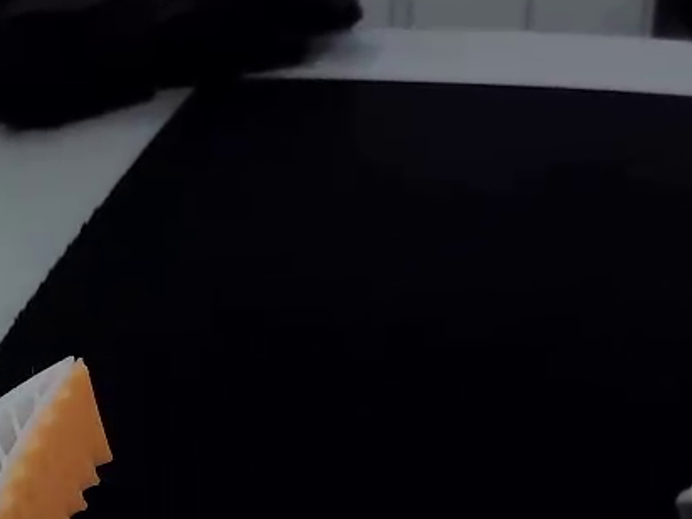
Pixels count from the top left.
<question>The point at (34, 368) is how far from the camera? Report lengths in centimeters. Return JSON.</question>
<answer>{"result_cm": 45.8}</answer>
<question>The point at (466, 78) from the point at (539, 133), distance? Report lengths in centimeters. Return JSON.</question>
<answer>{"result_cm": 19.1}</answer>
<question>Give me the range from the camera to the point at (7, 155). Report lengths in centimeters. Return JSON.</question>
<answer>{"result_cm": 78.2}</answer>
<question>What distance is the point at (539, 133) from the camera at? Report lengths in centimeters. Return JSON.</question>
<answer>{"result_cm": 73.1}</answer>
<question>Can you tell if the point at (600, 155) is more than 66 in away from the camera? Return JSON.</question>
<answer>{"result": false}</answer>
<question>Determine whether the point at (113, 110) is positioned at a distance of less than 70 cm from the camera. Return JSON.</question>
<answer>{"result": false}</answer>
